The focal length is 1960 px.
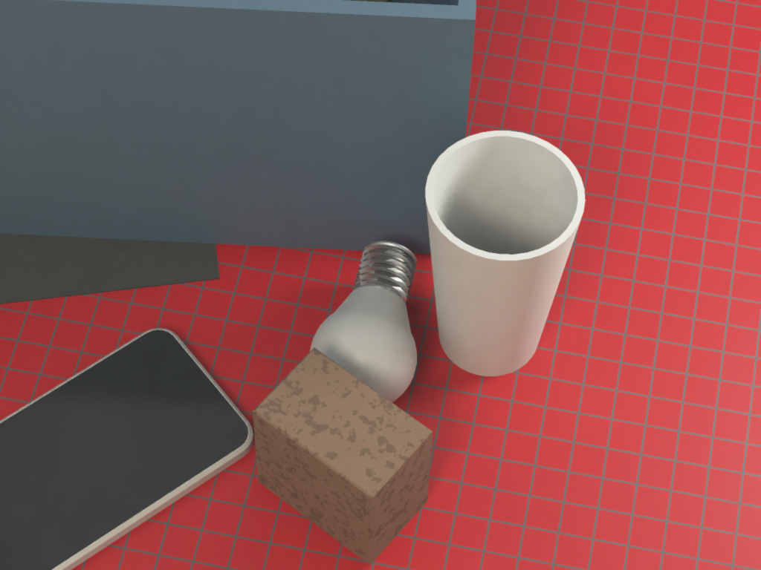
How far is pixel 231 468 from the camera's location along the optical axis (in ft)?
2.83

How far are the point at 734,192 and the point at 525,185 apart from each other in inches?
5.83

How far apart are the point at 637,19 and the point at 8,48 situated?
1.144 ft

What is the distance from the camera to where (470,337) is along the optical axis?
0.86m

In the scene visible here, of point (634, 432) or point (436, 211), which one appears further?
point (634, 432)

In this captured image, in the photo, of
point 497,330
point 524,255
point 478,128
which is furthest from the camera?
point 478,128

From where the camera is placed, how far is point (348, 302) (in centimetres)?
86.9

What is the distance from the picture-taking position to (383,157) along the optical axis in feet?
2.83

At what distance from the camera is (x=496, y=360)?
0.88 meters

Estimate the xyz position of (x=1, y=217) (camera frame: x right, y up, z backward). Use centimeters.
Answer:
(-17.8, 3.2, -91.8)

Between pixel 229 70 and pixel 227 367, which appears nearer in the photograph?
pixel 229 70

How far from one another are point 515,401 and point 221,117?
0.18m

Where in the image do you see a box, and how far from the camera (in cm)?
[342, 455], 79.5 cm

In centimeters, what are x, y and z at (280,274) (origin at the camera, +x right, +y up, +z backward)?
(-4.7, 0.5, -92.0)

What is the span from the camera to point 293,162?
2.854 feet

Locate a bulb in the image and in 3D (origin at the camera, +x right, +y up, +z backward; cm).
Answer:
(375, 322), at (-0.2, -1.6, -85.2)

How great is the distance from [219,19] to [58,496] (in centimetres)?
21.9

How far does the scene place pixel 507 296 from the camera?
0.82m

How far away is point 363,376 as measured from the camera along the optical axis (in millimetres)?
846
